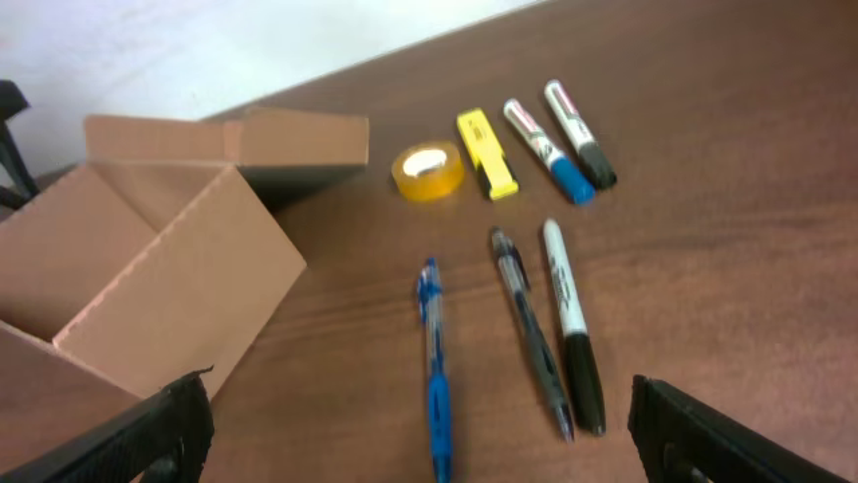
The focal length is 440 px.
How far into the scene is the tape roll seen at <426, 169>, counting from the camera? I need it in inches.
14.1 inches
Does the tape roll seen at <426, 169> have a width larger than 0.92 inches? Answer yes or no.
yes
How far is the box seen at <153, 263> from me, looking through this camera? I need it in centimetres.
23.5 centimetres
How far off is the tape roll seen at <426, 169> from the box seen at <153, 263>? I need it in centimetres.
20.7 centimetres
